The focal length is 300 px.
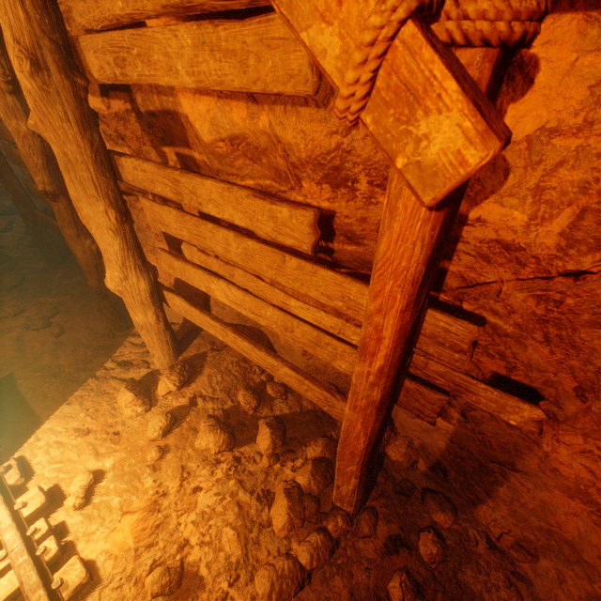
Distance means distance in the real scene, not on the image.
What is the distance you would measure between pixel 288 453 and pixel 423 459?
1.23m

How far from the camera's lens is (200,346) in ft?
12.4

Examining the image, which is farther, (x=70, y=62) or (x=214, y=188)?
(x=70, y=62)

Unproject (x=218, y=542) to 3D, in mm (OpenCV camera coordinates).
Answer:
(-617, 1817, 2258)

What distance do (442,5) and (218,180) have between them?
1.47 m

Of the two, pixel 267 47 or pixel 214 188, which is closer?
pixel 267 47

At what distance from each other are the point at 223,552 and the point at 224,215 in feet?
7.94

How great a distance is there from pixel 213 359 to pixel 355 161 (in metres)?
2.86

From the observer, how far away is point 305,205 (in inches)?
59.9

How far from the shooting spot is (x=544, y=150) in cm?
116

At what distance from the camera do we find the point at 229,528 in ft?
7.66

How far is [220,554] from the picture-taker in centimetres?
221

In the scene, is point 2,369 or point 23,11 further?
point 2,369

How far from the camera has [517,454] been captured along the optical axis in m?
1.99

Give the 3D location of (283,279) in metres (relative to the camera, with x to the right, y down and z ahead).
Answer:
(-0.11, -0.13, 1.87)

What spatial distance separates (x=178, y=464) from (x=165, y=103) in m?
3.10

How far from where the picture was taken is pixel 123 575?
7.15 ft

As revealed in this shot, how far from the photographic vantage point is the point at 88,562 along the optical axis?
2260 mm

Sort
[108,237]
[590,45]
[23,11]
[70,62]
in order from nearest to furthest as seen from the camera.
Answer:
[590,45] < [23,11] < [70,62] < [108,237]

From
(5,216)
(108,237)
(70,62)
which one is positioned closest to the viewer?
(70,62)

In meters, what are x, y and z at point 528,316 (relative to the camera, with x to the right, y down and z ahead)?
(1.19, 0.09, 1.57)

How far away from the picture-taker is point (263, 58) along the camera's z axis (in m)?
1.22

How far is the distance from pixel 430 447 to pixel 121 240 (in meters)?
3.29
